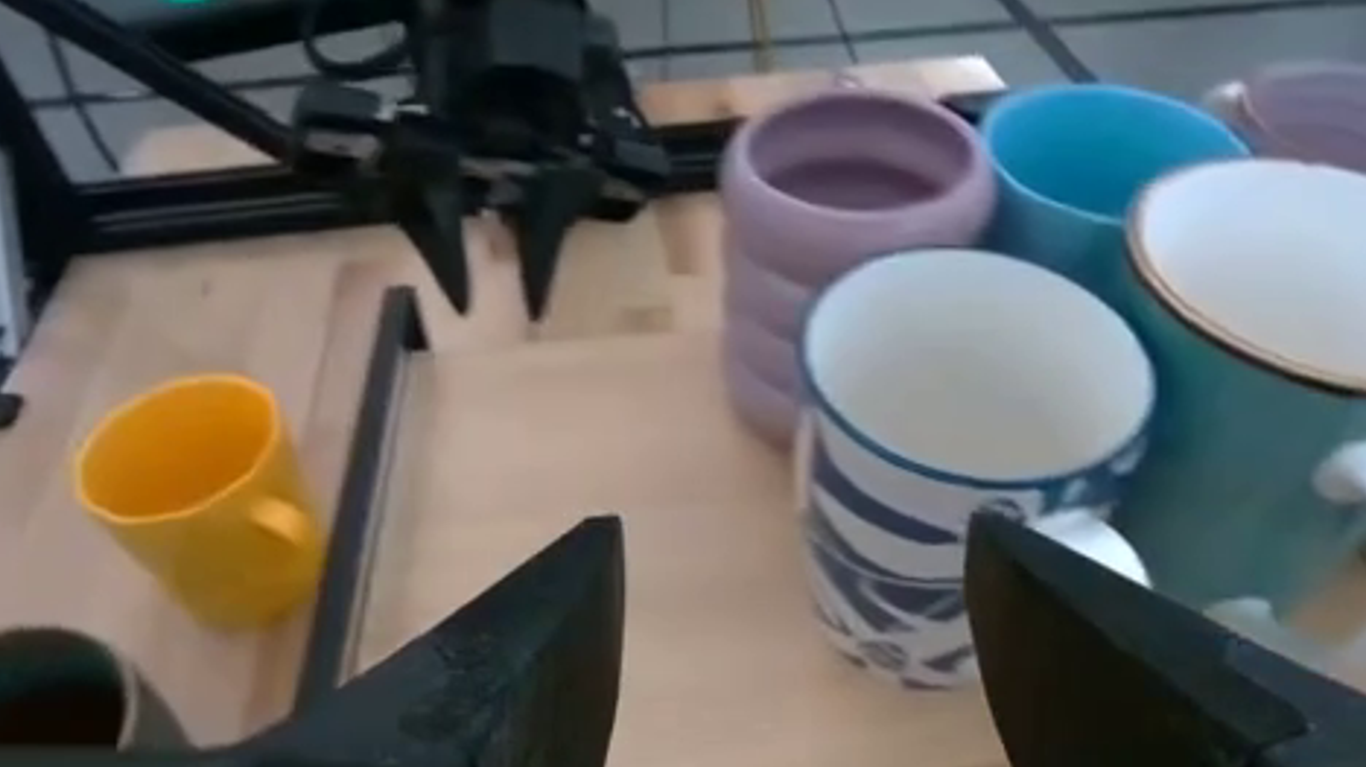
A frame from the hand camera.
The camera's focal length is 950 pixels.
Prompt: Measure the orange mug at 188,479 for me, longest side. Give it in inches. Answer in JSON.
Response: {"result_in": 4.8}

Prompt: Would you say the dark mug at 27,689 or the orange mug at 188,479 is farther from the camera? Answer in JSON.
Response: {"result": "orange mug"}

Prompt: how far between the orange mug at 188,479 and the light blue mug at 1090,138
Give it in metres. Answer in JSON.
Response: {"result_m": 0.428}

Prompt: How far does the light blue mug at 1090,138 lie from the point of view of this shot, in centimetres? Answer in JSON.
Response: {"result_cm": 34.2}

